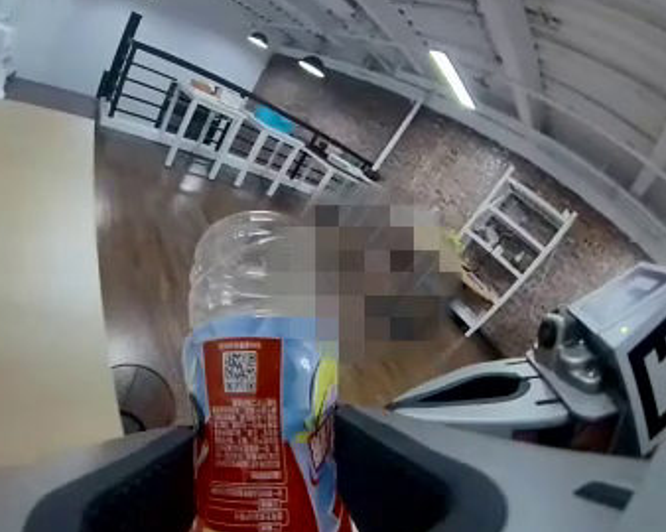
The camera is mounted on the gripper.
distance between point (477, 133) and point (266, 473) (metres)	5.49
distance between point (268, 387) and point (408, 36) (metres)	5.09
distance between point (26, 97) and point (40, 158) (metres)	3.48
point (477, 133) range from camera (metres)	4.52
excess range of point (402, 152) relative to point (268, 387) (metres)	5.24
